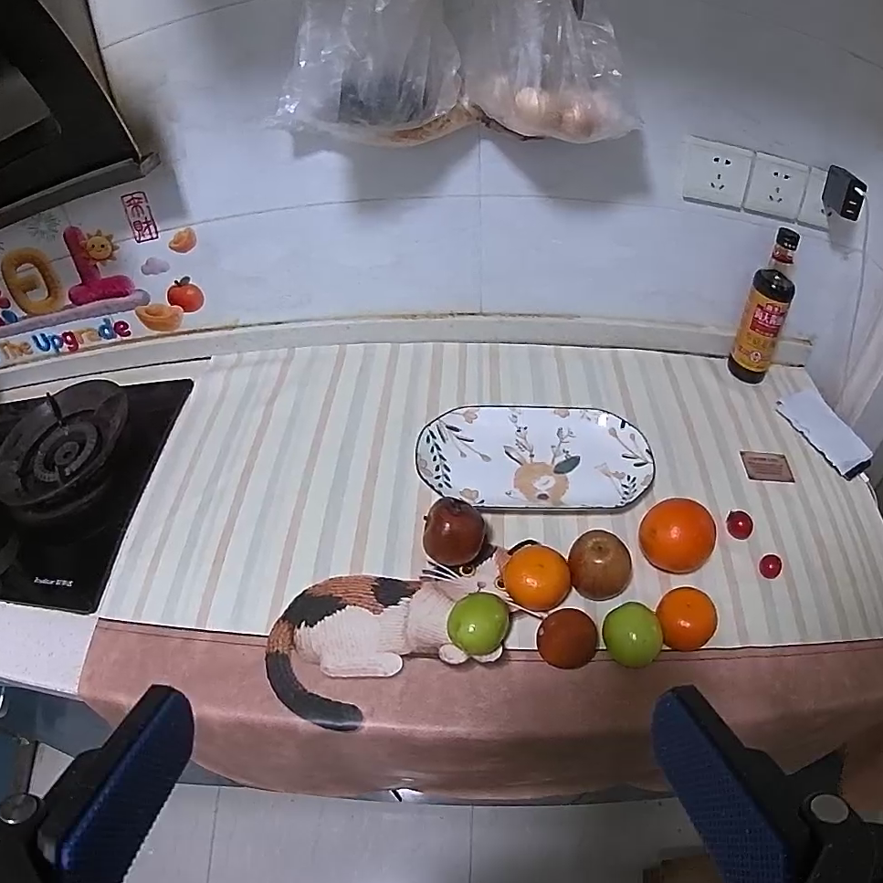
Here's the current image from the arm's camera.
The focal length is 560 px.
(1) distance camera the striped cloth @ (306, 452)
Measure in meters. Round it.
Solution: About 0.70m
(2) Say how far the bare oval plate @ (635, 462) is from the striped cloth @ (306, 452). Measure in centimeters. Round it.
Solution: About 40cm
